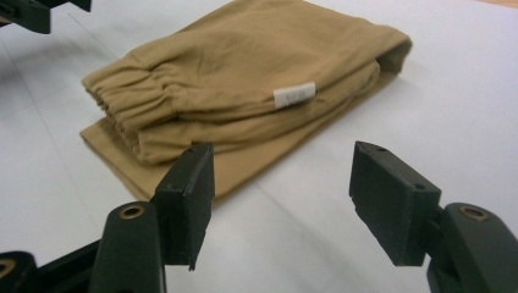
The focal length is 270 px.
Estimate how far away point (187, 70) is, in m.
0.184
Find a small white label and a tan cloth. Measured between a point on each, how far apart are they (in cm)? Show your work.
Small white label: at (292, 94), depth ~ 16.6 cm
Tan cloth: at (183, 94), depth ~ 16.9 cm
Gap in the image plane ~ 6.9 cm
Depth gap = 16.9 - 16.6 = 0.3 cm
Straight-line distance = sqrt(gap in the image plane**2 + depth gap**2) = sqrt(6.9**2 + 0.3**2) = 6.9 cm
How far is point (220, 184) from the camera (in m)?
0.167
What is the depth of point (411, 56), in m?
0.232
